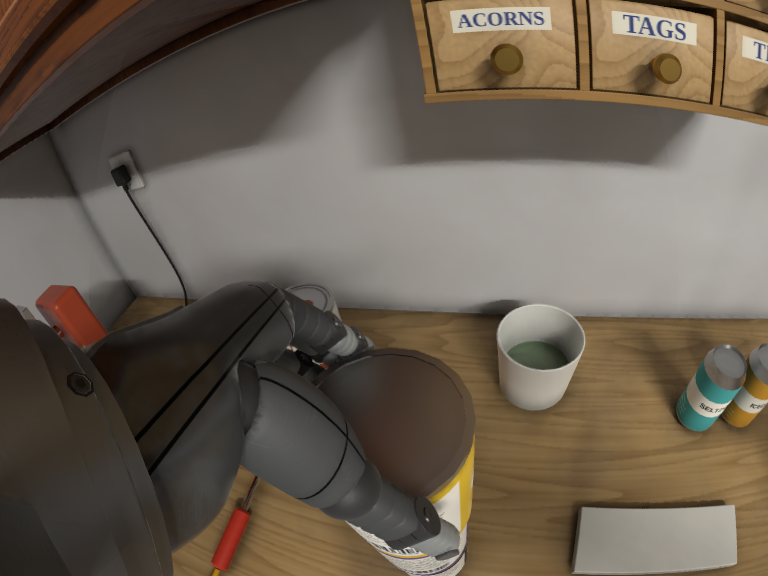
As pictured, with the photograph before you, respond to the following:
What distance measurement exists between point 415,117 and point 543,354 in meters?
0.37

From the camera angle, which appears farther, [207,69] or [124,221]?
[124,221]

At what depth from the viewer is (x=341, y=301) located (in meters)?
0.70

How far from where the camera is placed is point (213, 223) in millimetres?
655

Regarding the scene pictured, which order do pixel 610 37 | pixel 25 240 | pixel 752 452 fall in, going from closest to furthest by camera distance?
pixel 610 37 < pixel 752 452 < pixel 25 240

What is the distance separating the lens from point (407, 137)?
1.525ft

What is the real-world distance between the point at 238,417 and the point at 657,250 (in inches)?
23.49

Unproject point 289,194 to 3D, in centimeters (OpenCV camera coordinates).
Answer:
(-15.0, -14.9, 57.1)

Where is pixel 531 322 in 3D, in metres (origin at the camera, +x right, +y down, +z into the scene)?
(0.209, 0.049, 0.502)

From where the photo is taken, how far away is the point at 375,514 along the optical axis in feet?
0.28

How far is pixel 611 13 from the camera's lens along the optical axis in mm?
174

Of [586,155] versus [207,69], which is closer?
[586,155]

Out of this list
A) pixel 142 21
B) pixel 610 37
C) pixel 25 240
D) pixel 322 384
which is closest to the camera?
pixel 322 384

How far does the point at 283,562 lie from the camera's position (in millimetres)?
360

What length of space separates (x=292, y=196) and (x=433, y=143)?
241 millimetres

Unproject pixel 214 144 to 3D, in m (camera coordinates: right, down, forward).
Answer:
(-0.276, -0.234, 0.538)

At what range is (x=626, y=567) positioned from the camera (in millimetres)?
264

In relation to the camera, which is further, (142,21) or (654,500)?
(654,500)

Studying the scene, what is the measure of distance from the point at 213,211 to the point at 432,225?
400mm

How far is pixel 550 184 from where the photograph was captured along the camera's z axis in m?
0.45

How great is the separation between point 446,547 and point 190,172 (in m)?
0.68

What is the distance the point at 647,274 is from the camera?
1.607ft

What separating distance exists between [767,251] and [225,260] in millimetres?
1006
